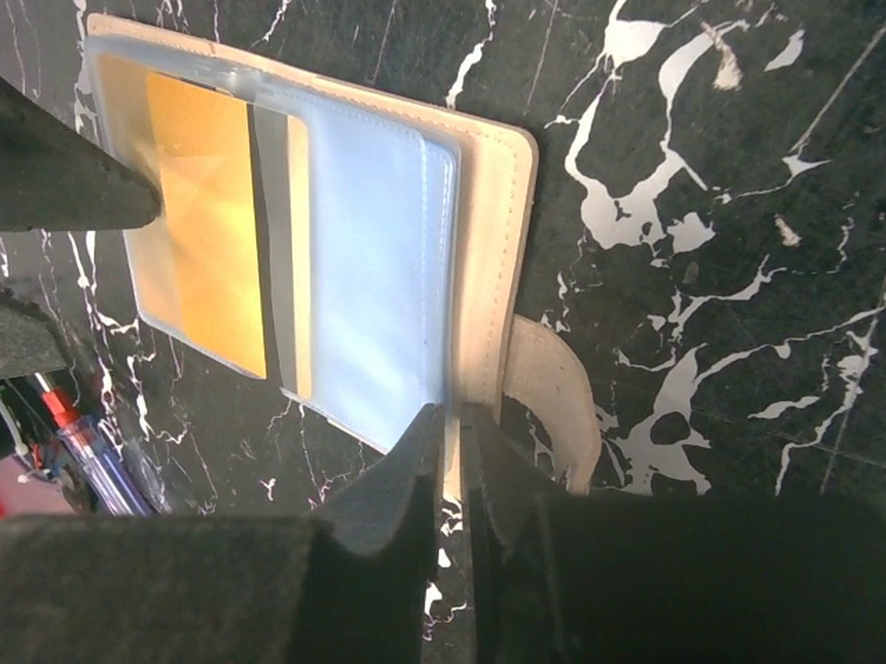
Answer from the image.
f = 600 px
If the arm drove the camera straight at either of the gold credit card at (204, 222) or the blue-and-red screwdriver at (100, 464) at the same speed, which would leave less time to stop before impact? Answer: The gold credit card
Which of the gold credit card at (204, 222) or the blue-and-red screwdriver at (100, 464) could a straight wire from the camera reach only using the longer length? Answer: The blue-and-red screwdriver
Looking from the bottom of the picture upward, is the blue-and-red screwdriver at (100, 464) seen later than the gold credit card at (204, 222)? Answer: No
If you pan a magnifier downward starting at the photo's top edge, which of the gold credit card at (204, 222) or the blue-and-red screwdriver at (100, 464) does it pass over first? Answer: The gold credit card
